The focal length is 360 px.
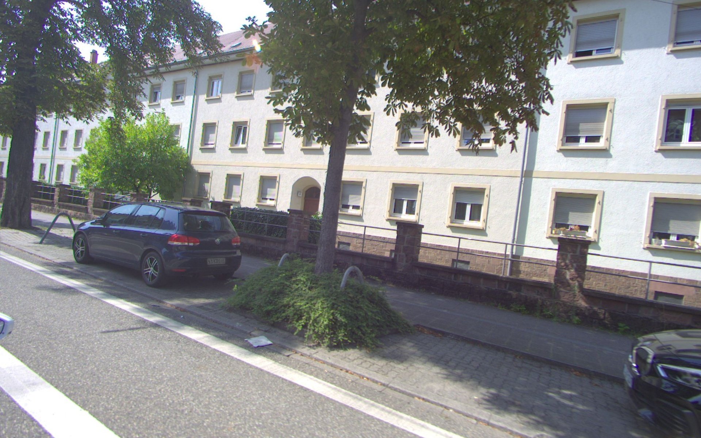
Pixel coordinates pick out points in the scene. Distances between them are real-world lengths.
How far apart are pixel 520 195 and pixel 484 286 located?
6.52 meters

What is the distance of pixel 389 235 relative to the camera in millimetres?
15918

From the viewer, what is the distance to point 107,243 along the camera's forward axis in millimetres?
7142

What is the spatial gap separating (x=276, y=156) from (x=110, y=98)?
788 cm

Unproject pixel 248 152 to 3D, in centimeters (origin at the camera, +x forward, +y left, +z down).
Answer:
(2057, 592, -421)

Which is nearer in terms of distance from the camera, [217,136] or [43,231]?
[43,231]

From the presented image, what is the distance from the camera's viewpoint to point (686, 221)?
36.4 feet

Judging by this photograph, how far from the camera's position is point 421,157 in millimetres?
15332

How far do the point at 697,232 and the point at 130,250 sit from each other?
1526 centimetres

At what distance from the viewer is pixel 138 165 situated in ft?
64.5

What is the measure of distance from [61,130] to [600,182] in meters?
40.7

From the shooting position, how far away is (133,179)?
2037cm

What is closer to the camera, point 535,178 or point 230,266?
point 230,266

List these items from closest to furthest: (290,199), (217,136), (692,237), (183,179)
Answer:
(692,237) → (290,199) → (217,136) → (183,179)

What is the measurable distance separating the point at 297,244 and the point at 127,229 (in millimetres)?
4671

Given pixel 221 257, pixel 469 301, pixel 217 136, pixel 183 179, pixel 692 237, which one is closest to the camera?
pixel 221 257

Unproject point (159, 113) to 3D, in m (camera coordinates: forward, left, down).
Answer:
(21.70, 11.58, -6.67)

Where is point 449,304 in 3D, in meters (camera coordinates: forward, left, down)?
(7.49, -2.03, 1.53)

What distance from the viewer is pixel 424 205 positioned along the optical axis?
1515 cm

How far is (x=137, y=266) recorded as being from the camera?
22.1 feet

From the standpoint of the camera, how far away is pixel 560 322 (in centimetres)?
708

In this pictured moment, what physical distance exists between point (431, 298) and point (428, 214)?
298 inches

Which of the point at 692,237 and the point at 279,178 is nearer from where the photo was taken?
the point at 692,237
